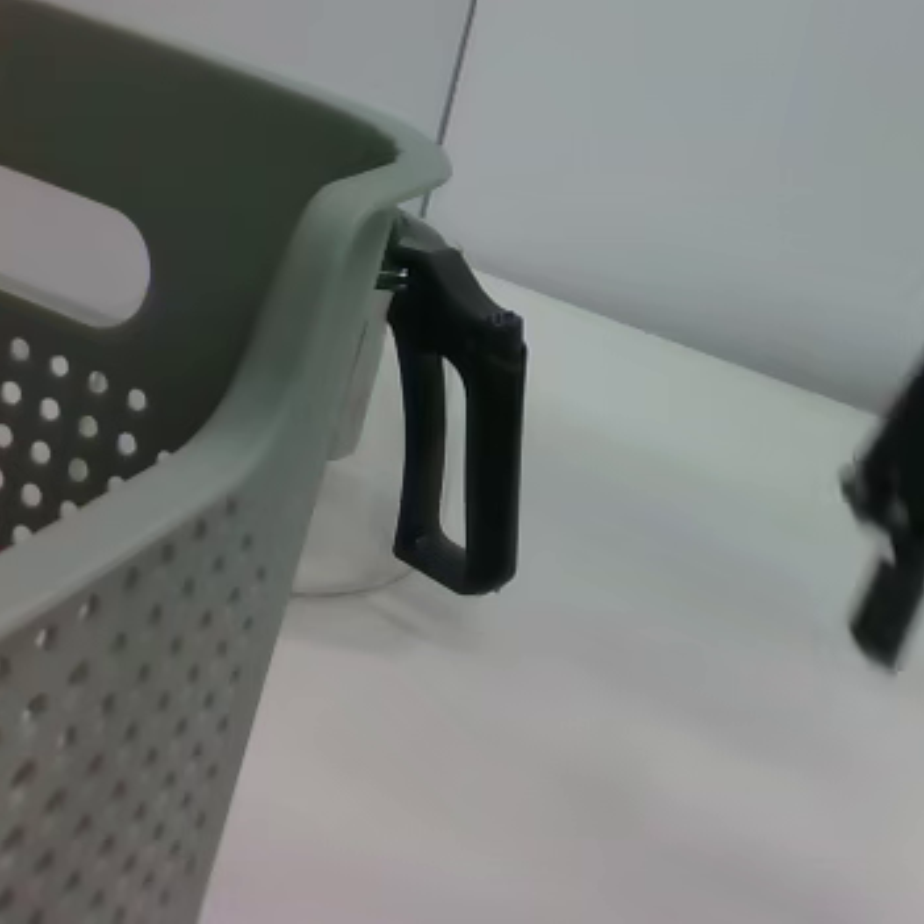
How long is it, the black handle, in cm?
10.8
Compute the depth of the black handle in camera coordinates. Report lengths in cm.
48.8
